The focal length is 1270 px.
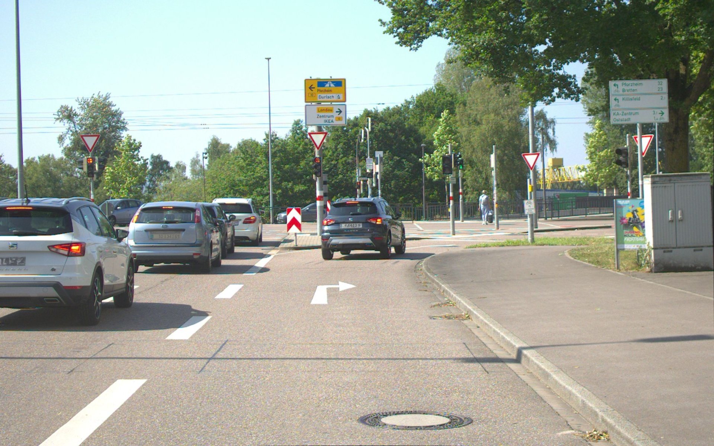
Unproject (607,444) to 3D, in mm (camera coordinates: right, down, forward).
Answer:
(1583, 1408, 7986)

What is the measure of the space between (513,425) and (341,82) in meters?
42.5

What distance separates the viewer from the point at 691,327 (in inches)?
523

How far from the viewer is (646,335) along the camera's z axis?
1279 cm

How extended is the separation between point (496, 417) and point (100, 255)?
287 inches

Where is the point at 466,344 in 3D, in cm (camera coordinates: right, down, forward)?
(119, 133, 1357)

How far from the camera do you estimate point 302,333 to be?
1455 cm

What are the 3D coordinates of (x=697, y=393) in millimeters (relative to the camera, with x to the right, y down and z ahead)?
(2468, 1251, 9176)

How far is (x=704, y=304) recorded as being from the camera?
15.6 metres

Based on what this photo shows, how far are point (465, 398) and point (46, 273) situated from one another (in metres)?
6.45

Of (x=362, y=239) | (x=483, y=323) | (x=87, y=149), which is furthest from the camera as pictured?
(x=87, y=149)

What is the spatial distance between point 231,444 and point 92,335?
21.9 feet

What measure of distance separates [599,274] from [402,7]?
28.8 ft

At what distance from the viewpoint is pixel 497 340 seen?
13910 millimetres

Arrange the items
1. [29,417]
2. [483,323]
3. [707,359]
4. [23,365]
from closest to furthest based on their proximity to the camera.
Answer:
1. [29,417]
2. [707,359]
3. [23,365]
4. [483,323]

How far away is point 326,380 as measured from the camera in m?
10.8

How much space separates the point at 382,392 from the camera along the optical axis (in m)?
10.3

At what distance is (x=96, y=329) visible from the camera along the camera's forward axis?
49.1 feet

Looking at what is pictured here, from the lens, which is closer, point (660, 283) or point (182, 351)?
point (182, 351)

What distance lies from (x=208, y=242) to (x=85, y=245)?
36.6ft

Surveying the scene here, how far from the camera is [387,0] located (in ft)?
90.5

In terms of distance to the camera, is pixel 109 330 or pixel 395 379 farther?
pixel 109 330

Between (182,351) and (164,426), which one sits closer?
(164,426)
